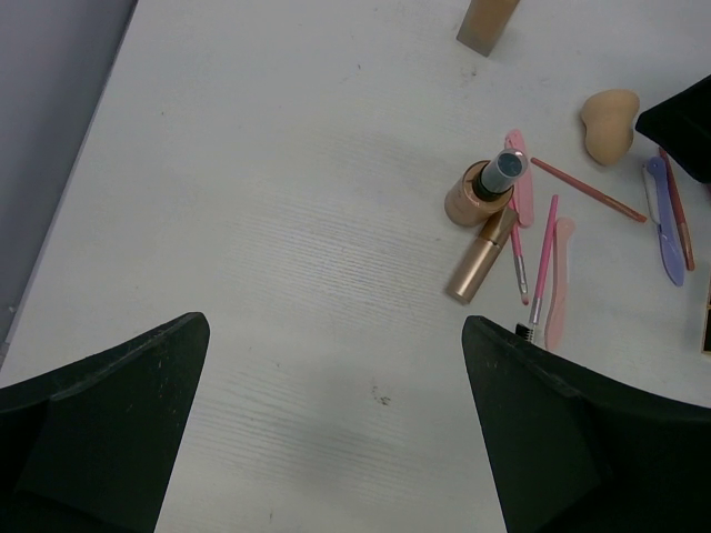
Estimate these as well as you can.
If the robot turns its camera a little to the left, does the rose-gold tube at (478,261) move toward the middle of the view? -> No
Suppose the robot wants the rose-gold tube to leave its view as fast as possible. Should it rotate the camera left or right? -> Left
